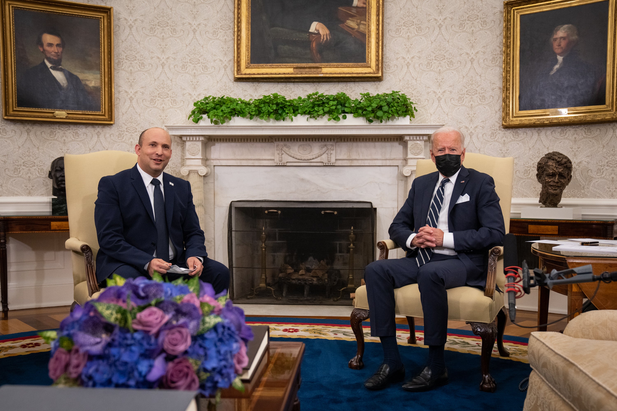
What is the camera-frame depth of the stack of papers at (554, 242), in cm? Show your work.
Opposite edges: (525, 241), (574, 242)
Real size across the view ≈ 26.5 cm
Apparent size = √((574 − 525)² + (242 − 241)²) = 49 px
Focal length ≈ 430 px
Distance = focal length × real size / apparent size = 430 × 26.5 / 49 = 232.6 cm
